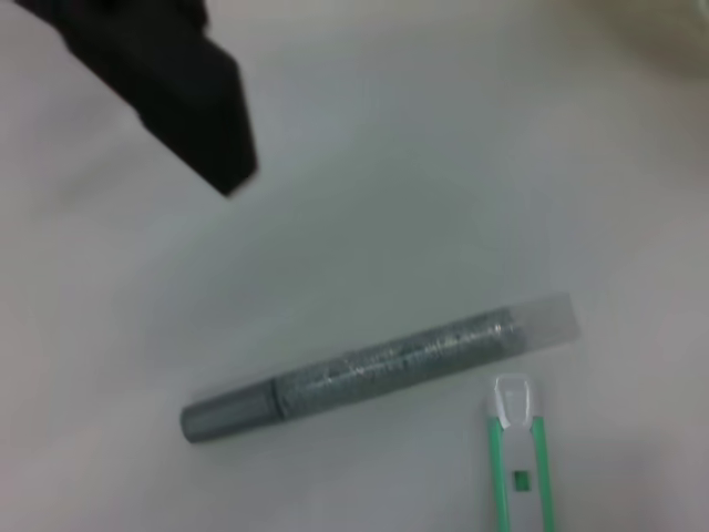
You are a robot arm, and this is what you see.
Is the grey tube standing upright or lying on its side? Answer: The grey tube is lying on its side.
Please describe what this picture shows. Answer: A grey, glittery tube with a cap and a partly visible green and pale tool with a clear tip lie on a pale surface, with a dark gripper part at the upper left and a blurry pale object at the upper right.
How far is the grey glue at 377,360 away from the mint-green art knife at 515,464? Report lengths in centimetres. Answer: 5.2 cm
